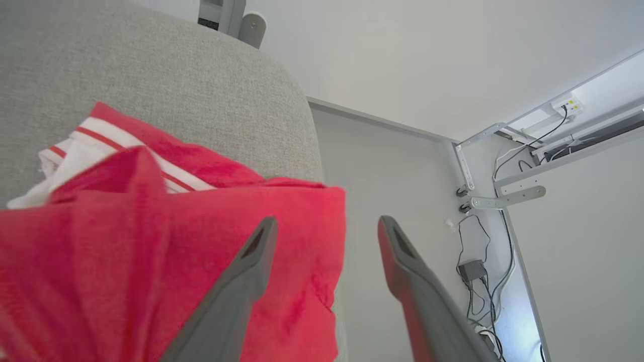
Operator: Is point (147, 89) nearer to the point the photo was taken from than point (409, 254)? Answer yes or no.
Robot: No
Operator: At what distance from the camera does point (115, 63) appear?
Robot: 0.211 metres or so.
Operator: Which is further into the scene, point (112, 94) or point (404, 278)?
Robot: Point (112, 94) is further.
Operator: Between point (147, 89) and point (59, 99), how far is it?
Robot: Roughly 0.065 metres in a straight line.
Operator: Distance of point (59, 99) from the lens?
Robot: Around 0.190 metres.
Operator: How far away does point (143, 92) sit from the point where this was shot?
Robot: Roughly 0.219 metres from the viewpoint.
